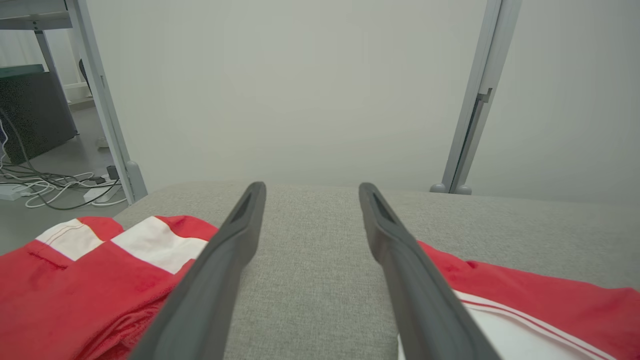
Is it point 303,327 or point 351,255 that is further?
point 351,255

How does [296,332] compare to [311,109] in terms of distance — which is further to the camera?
[311,109]

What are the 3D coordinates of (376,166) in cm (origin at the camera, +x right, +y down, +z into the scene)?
(15.6, -2.3, 68.8)

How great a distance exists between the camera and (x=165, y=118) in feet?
2.293

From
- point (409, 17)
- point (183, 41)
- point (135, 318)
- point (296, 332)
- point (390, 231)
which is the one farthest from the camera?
point (183, 41)

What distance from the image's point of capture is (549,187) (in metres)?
0.654

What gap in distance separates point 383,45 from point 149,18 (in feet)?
1.890

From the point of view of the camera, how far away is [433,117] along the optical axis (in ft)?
2.006

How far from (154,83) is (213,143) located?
220 mm

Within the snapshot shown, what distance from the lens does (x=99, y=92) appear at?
0.766 meters

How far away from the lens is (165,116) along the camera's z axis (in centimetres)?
69.7

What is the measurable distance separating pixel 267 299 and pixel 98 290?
13.3 centimetres

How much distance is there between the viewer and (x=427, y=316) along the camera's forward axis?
0.183 feet

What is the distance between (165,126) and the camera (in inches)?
27.99

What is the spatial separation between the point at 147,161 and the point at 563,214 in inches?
40.13

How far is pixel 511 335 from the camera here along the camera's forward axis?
178 mm

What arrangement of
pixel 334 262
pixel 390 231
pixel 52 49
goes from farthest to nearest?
pixel 52 49
pixel 334 262
pixel 390 231

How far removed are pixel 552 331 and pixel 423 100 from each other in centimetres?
52.2

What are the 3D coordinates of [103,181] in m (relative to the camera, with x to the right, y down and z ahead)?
(-0.999, 0.030, 1.087)

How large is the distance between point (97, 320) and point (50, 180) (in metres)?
1.461

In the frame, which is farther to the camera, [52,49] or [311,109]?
[52,49]

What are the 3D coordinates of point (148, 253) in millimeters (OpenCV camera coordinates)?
(-154, 70, 213)

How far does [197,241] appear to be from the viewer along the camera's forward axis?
23.3 cm
